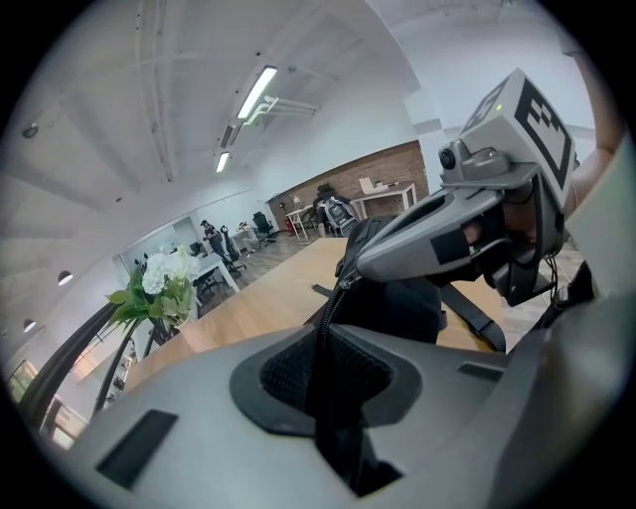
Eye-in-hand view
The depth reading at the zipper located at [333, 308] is 0.4 feet.
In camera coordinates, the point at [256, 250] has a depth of 15.2 feet.
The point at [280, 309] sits 1.3 feet from the camera.
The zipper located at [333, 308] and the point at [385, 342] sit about 0.2 feet from each other.
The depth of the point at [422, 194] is 7.3 feet.
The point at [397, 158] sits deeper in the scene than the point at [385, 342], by 6.9 feet.
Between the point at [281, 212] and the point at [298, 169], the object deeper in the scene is the point at [281, 212].
